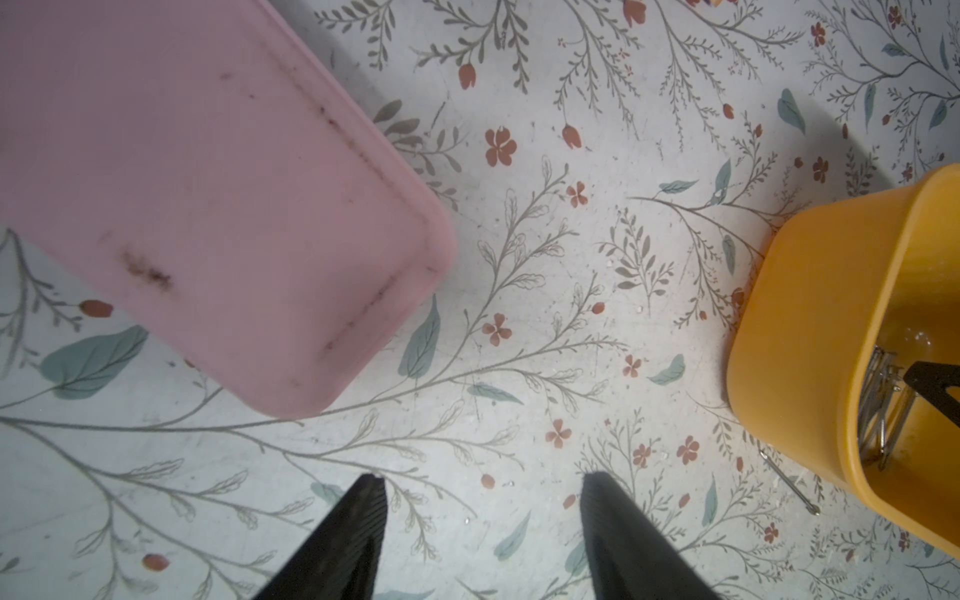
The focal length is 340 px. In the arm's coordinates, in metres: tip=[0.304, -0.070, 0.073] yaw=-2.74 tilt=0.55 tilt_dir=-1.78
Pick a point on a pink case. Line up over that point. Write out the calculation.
Pink case: pixel (207, 182)
Where the gripper would land: (434, 415)
Gap right in the picture ≈ -0.072 m
Gap up in the picture ≈ 0.082 m
Picture right, in the arm's axes = (cos(yaw), sin(yaw)) = (cos(-2.74), sin(-2.74)) = (-0.920, -0.391)
Picture up, in the arm's axes = (-sin(yaw), cos(yaw)) = (0.391, -0.920)
Move = gap right * picture right + gap up * picture up = -0.072 * (-0.920, -0.391) + 0.082 * (0.391, -0.920) = (0.098, -0.047) m
New position = tip + move = (0.304, -0.070) + (0.098, -0.047) = (0.402, -0.117) m
Distance to move = sqrt(0.098^2 + (-0.047)^2) = 0.109 m
Lined up before the move (within 0.02 m)? 0.109 >= 0.02, so no
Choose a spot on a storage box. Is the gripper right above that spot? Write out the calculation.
Storage box: pixel (810, 337)
Where the gripper would land: (434, 415)
Gap right in the picture ≈ 0.177 m
Gap up in the picture ≈ 0.031 m
Picture right, in the arm's axes = (cos(yaw), sin(yaw)) = (cos(-2.74), sin(-2.74)) = (-0.920, -0.391)
Picture up, in the arm's axes = (-sin(yaw), cos(yaw)) = (0.391, -0.920)
Move = gap right * picture right + gap up * picture up = 0.177 * (-0.920, -0.391) + 0.031 * (0.391, -0.920) = (-0.151, -0.098) m
New position = tip + move = (0.304, -0.070) + (-0.151, -0.098) = (0.153, -0.168) m
Distance to move = sqrt((-0.151)^2 + (-0.098)^2) = 0.180 m
Lined up (within 0.02 m)? 0.180 >= 0.02, so no
